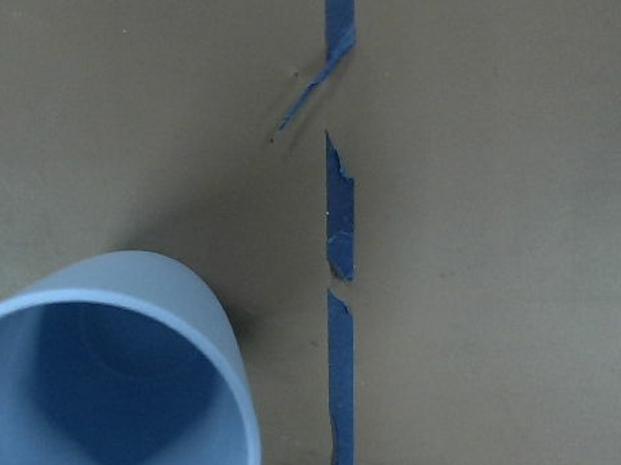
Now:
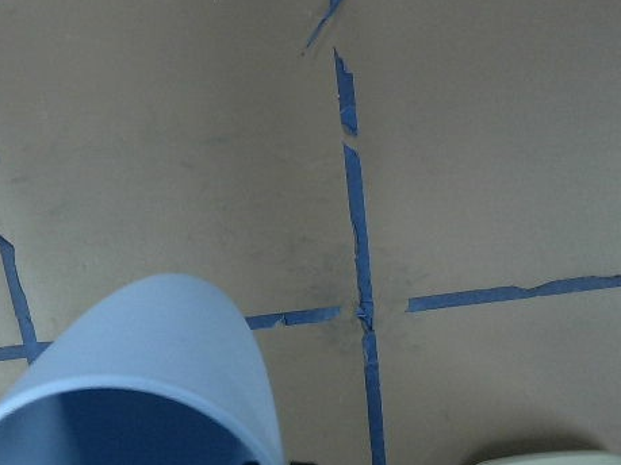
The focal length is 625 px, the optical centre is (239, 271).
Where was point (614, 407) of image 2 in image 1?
out of view
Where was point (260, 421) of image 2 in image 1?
moved
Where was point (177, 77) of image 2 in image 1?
[52, 155]
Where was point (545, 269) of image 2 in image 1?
out of view
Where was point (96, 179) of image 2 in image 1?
out of view
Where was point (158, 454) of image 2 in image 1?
out of view
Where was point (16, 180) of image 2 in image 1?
out of view
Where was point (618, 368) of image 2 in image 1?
out of view
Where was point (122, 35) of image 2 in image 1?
out of view
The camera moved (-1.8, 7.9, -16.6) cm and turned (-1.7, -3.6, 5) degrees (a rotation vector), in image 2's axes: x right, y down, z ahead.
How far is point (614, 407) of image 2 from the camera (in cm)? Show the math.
In image 1: out of view, so can't triangulate
Depth: about 44.2 cm
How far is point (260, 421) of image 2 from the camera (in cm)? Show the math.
In image 1: it moved, so can't triangulate
Depth: about 14.7 cm
